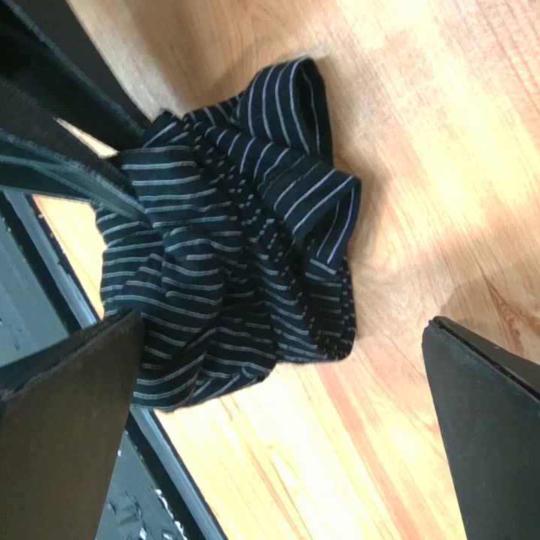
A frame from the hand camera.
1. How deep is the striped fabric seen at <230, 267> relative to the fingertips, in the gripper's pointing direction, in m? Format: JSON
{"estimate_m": 0.016}
